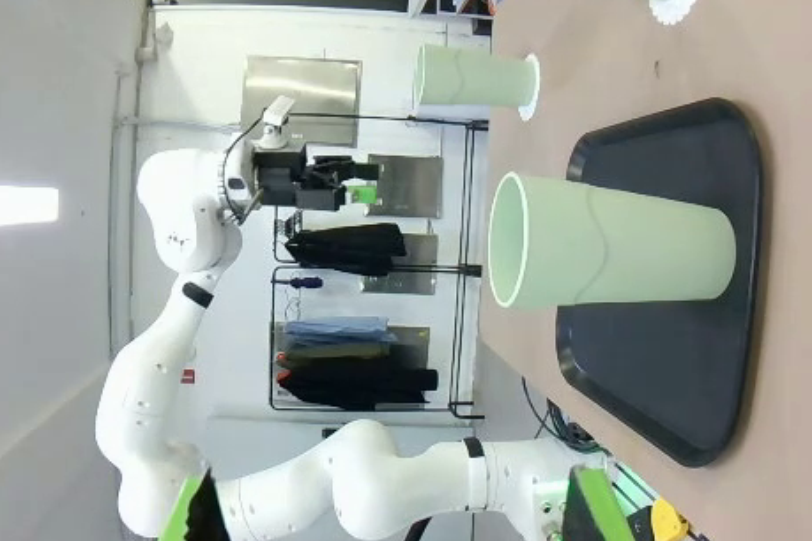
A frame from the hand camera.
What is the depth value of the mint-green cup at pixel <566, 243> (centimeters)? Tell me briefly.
About 36.8 cm from the camera.
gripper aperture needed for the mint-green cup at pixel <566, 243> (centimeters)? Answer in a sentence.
I'd say 7.2 cm.
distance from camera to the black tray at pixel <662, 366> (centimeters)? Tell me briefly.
Maybe 48.7 cm.
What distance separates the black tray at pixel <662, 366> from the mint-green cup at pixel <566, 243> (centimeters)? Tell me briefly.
approx 18.8 cm
